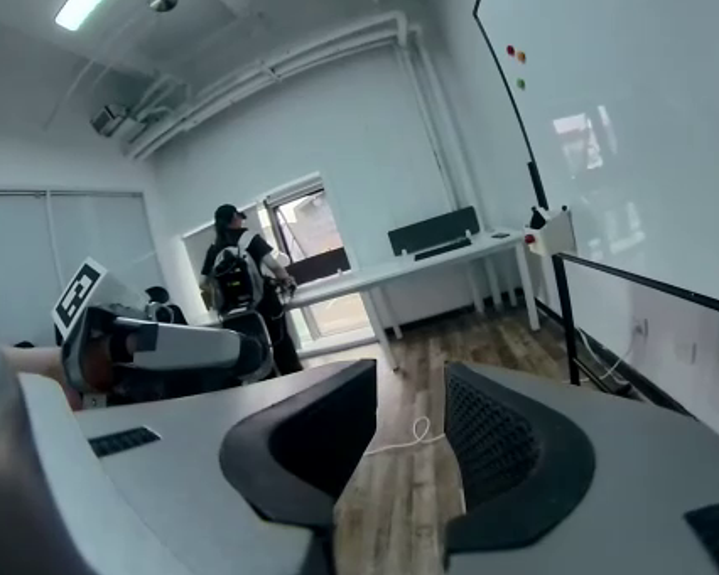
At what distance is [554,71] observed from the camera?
32.3 cm

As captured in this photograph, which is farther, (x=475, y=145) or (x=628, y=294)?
(x=475, y=145)

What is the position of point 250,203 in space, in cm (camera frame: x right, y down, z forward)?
(-120.1, -86.4, 262.4)

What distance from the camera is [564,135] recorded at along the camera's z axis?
0.403 meters

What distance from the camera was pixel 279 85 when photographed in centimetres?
216.0

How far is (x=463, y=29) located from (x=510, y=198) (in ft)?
4.649

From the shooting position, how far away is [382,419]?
5.098 feet

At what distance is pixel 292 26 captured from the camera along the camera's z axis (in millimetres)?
1778

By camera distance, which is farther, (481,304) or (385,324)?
(385,324)

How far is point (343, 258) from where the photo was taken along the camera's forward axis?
2432 millimetres

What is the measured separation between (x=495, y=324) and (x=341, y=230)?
165.2 cm

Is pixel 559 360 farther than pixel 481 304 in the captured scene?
No

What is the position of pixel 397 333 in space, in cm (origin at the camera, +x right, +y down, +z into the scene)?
(35.7, 44.7, 247.3)

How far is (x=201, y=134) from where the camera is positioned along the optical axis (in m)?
2.531

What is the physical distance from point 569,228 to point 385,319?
6.805 ft

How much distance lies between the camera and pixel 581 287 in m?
1.112

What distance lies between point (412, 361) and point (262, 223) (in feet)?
7.020
